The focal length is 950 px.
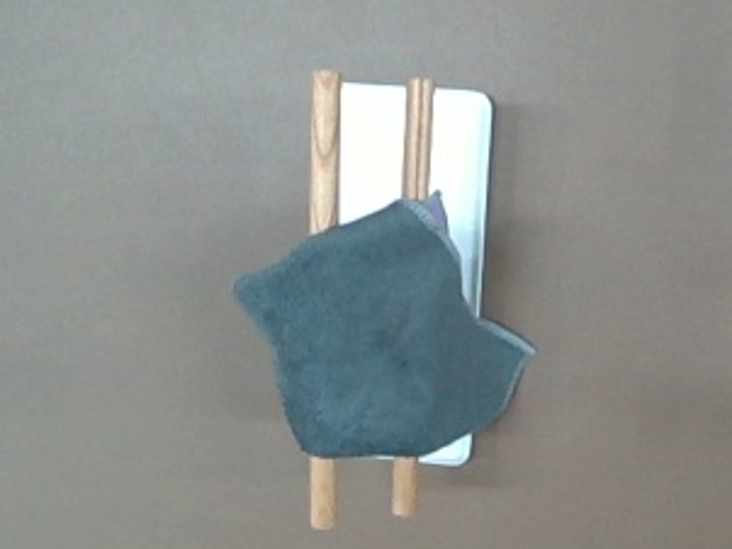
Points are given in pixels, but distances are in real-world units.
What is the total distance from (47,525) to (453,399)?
1.073 feet

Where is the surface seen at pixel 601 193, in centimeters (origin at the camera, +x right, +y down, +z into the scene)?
(14.6, -5.1, 57.2)

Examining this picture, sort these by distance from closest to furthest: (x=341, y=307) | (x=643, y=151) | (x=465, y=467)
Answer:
(x=341, y=307) < (x=643, y=151) < (x=465, y=467)

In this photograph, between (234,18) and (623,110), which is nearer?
(623,110)

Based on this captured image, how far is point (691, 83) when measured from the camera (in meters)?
0.552

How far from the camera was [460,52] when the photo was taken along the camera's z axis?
0.584 m

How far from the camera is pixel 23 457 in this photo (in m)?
0.684

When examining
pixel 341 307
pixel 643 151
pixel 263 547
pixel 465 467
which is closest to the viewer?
pixel 341 307

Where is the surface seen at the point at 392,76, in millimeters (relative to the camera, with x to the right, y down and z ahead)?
(19, -122, 596)

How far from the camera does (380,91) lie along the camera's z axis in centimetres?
59.3

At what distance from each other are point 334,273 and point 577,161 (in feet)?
0.609

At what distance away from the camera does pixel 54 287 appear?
66.5 centimetres

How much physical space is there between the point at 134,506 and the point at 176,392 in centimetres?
8.7

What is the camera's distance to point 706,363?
1.856ft

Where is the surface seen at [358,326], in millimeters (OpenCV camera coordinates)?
(-2, 27, 491)

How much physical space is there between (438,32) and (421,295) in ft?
0.594

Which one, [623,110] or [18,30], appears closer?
[623,110]

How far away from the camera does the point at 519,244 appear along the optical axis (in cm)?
58.8

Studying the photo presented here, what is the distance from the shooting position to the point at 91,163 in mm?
649

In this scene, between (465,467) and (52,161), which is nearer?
(465,467)

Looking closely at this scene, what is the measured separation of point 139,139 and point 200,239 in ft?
0.240

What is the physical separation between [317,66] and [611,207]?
0.664ft

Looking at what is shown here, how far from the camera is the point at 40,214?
66.1 centimetres
